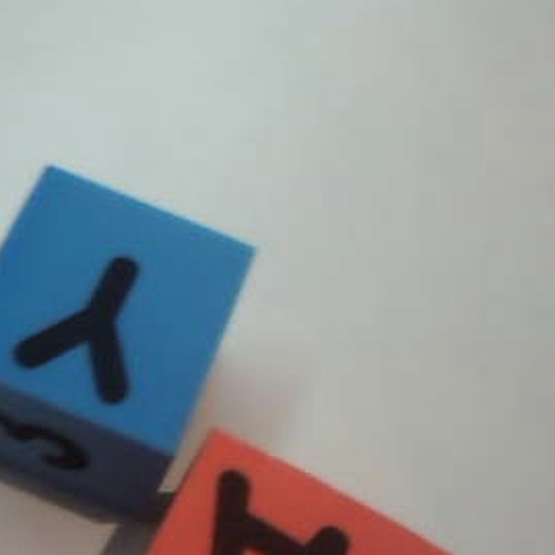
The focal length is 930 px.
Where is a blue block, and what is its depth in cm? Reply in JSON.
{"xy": [77, 355], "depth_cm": 18.2}
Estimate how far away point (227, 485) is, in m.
0.173
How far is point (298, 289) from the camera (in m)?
0.257
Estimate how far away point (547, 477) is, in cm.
24.1
